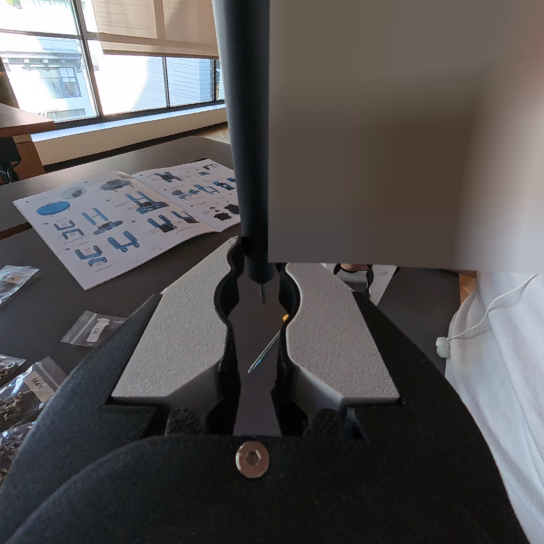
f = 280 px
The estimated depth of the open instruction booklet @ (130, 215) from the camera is 0.435 m.
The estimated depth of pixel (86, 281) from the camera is 0.329 m.
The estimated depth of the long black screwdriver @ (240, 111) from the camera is 0.083 m.
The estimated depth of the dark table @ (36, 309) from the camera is 0.289 m.
